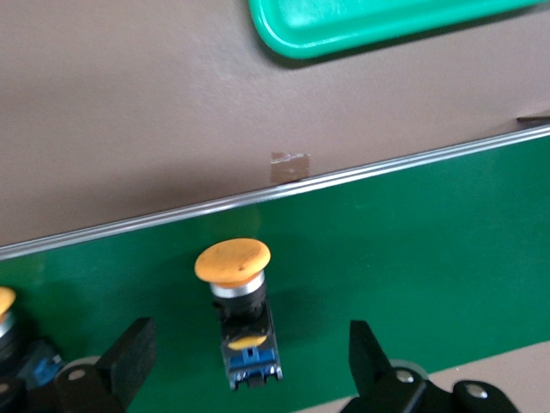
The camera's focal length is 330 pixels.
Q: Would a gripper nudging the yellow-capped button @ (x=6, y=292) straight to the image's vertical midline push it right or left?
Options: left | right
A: right
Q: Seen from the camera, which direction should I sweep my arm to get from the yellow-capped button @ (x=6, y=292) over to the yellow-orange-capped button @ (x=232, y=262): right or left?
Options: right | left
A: right
